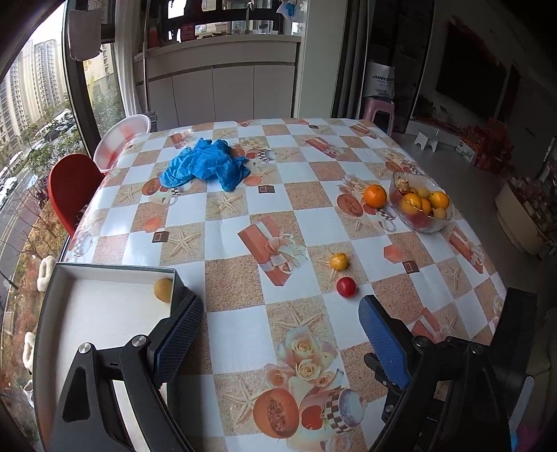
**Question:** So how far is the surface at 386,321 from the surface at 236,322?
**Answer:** It comes to 16.0cm.

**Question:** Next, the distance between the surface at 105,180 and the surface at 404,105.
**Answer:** approx 248.6cm

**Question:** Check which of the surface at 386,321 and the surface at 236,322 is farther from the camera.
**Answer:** The surface at 236,322 lies farther out.

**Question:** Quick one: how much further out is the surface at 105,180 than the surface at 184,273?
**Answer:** The surface at 105,180 is 10.1cm farther back.

